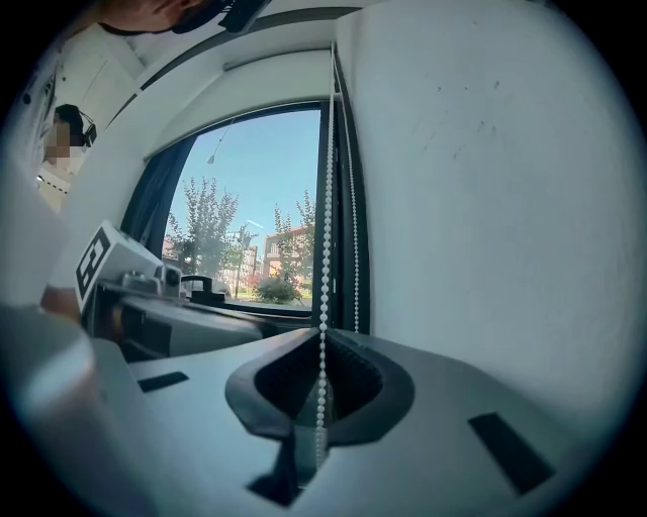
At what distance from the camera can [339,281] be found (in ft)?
0.789

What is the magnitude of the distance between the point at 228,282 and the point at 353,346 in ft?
1.317

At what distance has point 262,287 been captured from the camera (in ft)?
1.181

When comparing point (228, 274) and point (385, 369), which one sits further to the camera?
point (228, 274)

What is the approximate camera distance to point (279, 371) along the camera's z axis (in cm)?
6.3

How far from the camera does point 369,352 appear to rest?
0.228ft

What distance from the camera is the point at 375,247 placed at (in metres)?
0.182

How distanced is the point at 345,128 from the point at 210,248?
460mm

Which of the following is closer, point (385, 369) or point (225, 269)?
point (385, 369)

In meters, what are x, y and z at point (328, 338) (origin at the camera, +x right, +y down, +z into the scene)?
(0.003, 0.055, 0.095)

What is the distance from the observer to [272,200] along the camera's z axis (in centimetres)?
38.6

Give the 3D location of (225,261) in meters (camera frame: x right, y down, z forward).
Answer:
(-0.270, 0.013, 0.378)

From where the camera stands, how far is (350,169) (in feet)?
0.774

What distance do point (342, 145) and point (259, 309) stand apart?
379 millimetres

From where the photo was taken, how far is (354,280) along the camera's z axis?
0.197m

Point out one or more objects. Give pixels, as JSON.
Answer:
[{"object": "bead chain", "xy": [327, 252]}, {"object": "window", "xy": [253, 201]}]

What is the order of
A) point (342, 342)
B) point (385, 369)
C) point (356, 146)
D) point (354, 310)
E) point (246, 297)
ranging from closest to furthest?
point (385, 369) < point (342, 342) < point (354, 310) < point (356, 146) < point (246, 297)

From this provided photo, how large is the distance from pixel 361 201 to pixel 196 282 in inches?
18.05
